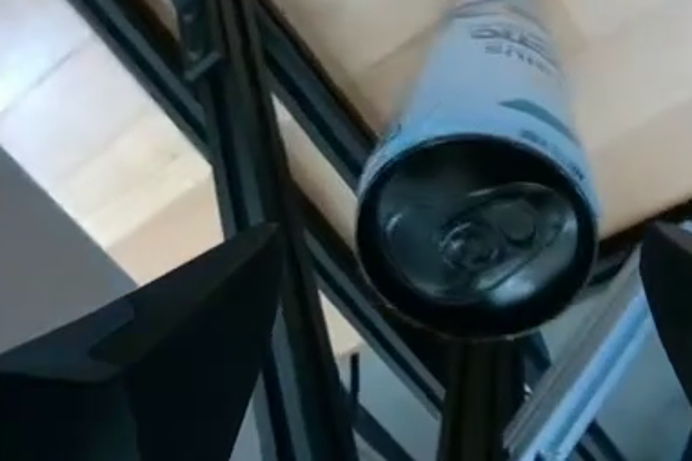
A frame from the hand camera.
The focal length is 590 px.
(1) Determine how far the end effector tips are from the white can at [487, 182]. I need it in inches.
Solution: 1.0
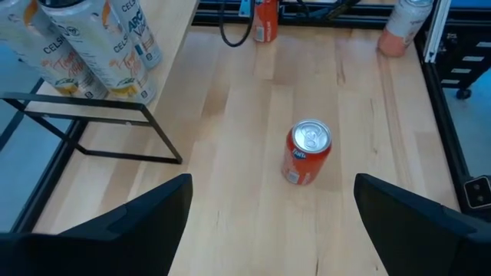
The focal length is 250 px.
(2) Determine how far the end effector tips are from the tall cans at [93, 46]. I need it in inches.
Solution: 9.8
